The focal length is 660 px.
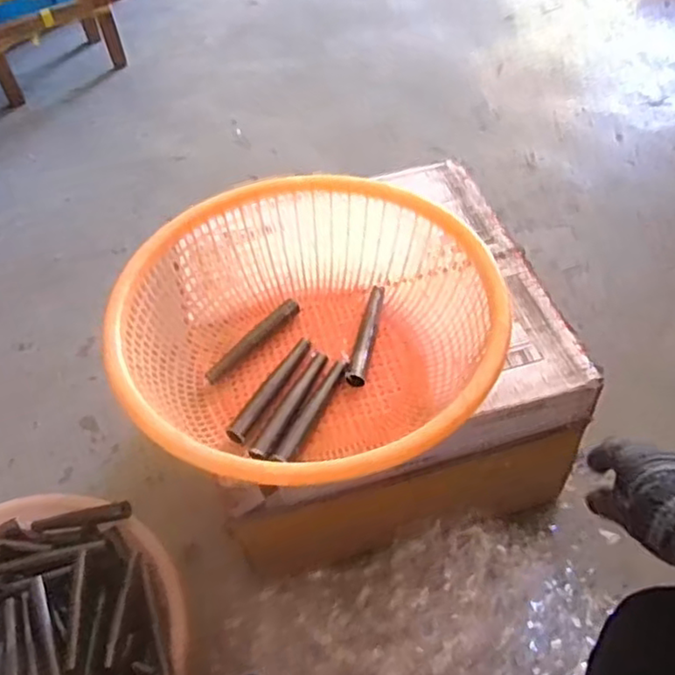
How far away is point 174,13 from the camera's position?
193.5 centimetres

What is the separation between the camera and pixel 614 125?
1526 mm

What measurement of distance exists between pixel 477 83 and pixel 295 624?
1.334 meters

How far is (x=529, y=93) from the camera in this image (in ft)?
5.289

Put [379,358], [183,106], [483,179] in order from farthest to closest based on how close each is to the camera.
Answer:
1. [183,106]
2. [483,179]
3. [379,358]

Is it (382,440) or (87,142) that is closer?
(382,440)

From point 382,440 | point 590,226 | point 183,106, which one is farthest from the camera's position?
point 183,106

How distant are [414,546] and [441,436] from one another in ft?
1.071

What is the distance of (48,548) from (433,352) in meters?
0.525

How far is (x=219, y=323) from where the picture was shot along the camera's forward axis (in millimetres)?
827

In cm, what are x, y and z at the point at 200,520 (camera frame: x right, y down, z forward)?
(-19.9, 26.6, 96.1)

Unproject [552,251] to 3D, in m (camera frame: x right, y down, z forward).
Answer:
(0.411, -0.165, 1.268)

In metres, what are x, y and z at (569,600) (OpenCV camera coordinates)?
(0.296, 0.335, 0.843)

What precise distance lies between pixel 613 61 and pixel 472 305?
1264 millimetres

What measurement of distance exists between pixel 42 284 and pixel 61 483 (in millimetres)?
451

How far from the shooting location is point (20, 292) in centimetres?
127.8

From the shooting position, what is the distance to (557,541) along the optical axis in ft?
2.979

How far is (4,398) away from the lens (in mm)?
1129

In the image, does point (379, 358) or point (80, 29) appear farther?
point (80, 29)

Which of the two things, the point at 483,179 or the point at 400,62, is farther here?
the point at 400,62

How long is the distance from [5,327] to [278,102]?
0.826m

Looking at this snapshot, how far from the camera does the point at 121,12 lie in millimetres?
1948

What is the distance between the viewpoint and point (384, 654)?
758 mm
